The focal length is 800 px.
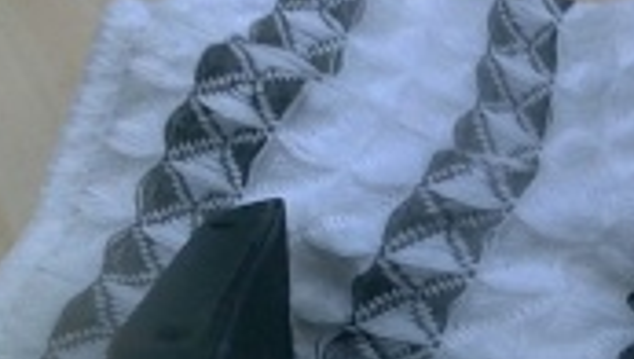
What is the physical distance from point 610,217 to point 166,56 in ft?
0.202

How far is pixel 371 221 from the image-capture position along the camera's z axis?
9.6cm

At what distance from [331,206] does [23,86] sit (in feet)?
0.277

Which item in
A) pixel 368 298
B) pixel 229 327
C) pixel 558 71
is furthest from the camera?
pixel 558 71

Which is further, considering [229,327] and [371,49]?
[371,49]

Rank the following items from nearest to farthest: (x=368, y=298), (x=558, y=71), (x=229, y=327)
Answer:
(x=229, y=327), (x=368, y=298), (x=558, y=71)

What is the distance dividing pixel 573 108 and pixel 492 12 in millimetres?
22

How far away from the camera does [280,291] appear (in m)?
0.088

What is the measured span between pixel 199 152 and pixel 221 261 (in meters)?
0.028

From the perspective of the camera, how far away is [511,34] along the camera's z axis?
12.3 cm

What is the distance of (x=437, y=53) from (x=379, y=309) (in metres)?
0.050

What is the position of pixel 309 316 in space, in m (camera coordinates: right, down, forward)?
(-0.001, 0.016, 0.093)

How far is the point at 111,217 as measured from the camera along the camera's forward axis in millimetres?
104

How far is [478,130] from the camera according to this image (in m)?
0.115

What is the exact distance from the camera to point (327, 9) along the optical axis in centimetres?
13.0

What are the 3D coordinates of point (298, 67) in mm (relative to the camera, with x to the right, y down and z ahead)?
(-2, -16, 114)

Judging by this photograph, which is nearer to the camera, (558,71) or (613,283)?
(613,283)

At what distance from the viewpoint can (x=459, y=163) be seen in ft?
0.330

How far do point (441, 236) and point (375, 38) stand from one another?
0.044 meters

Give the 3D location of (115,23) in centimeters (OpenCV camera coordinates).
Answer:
(-2.7, -2.1, 11.6)

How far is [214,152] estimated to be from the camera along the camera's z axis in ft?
0.340

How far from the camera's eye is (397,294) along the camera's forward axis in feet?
0.298
